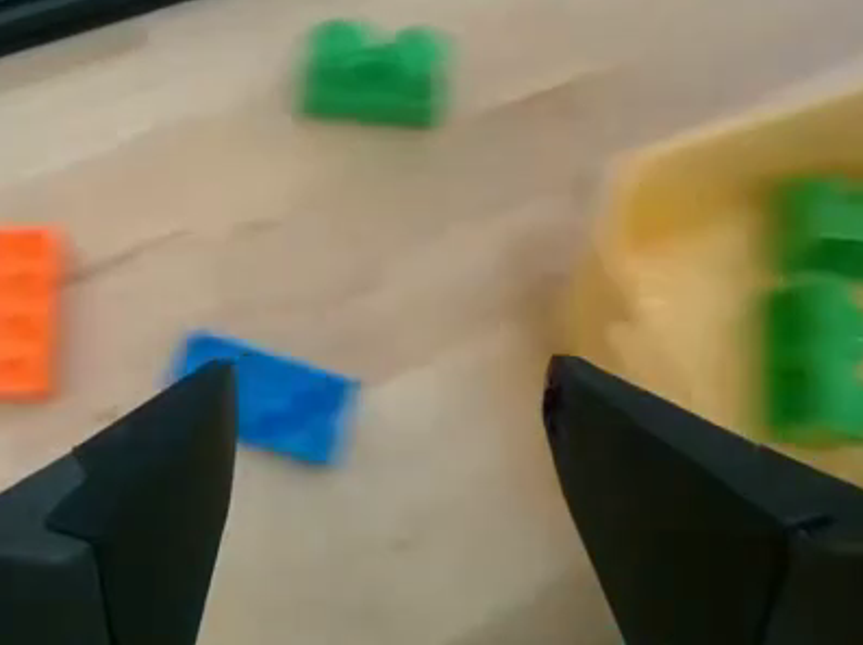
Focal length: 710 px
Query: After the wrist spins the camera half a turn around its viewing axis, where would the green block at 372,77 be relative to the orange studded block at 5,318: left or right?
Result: left
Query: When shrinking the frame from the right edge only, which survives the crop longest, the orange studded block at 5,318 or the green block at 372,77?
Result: the orange studded block
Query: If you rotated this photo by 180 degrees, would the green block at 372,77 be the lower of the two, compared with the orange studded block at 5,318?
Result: yes
